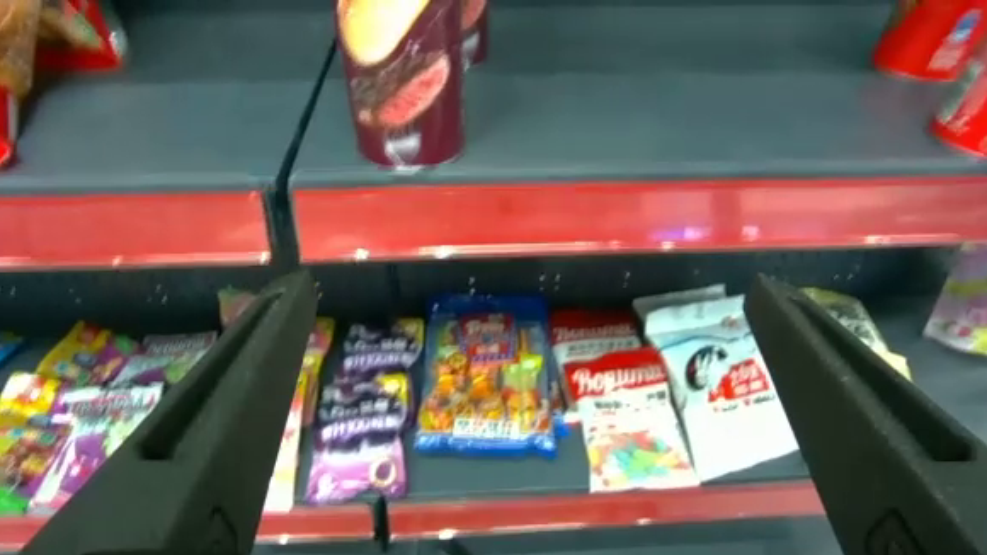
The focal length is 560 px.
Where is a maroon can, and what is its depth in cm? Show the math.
Location: (400, 34)
Endpoints: (348, 84), (462, 84)
Apparent size = 462 - 348 = 114 px
Real size ≈ 6.0 cm
Depth = focal length · real size / apparent size = 560 · 6.0 / 114 = 29.5 cm
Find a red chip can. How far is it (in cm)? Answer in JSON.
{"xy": [938, 28], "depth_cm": 40.1}
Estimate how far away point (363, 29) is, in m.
0.269
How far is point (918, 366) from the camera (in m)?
0.764
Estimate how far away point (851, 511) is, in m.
0.090
